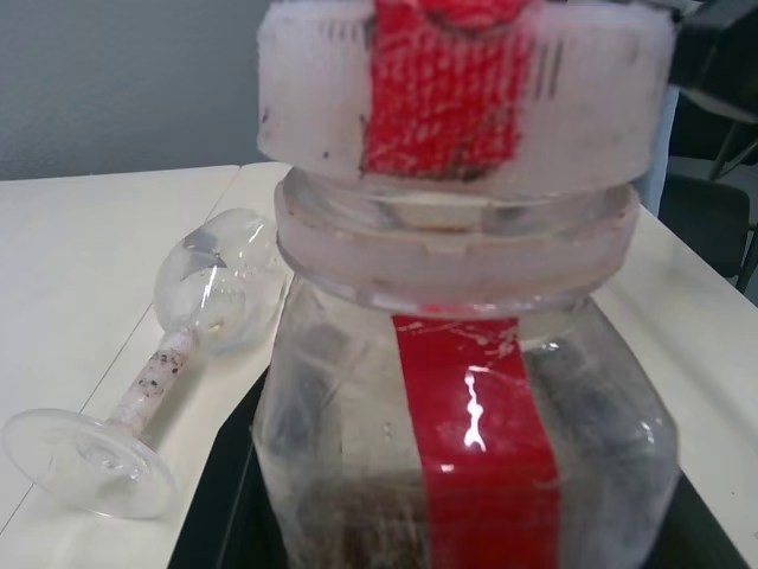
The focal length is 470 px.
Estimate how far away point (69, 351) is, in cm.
31.0
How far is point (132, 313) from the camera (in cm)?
33.5
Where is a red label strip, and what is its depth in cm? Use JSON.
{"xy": [451, 59], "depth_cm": 6.7}
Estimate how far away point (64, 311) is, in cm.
35.1
